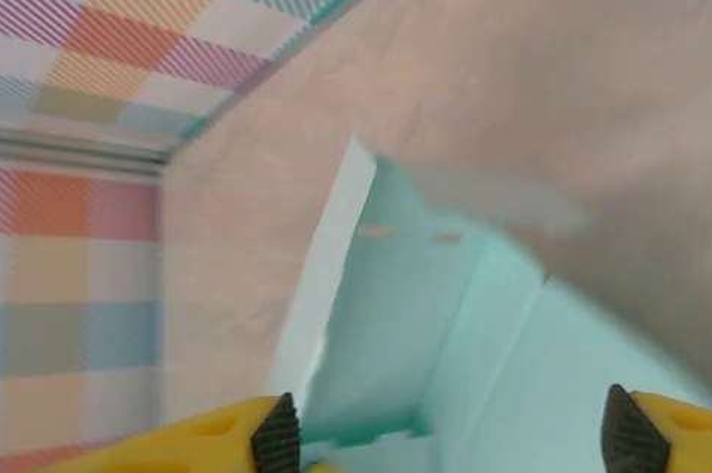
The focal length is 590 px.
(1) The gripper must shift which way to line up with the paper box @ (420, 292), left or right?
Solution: left
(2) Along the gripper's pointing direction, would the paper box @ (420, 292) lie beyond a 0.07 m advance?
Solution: yep
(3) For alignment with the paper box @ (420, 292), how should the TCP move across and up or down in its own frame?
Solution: left: 0.012 m / down: 0.085 m
